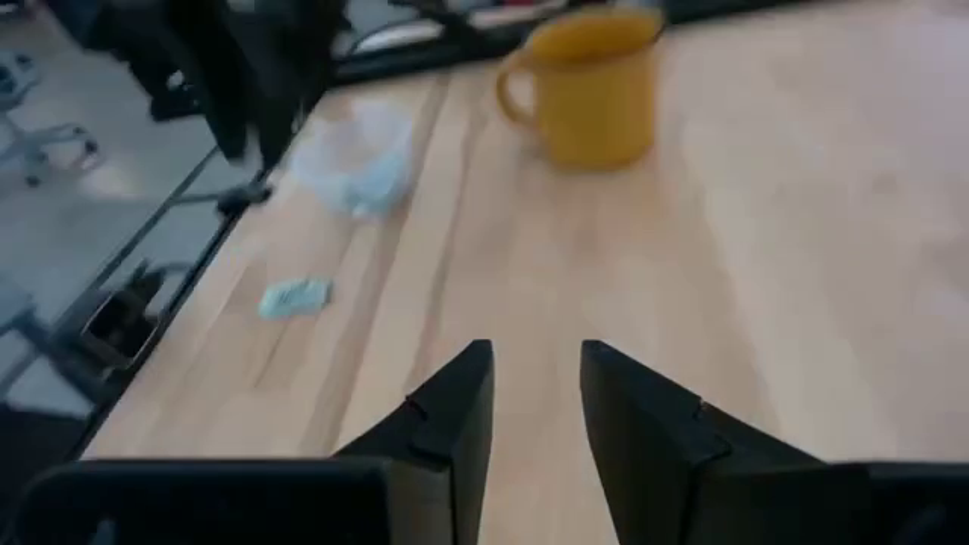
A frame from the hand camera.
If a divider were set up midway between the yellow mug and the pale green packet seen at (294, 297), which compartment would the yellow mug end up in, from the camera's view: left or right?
Right.
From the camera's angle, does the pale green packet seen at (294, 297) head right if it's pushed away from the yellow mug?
No.
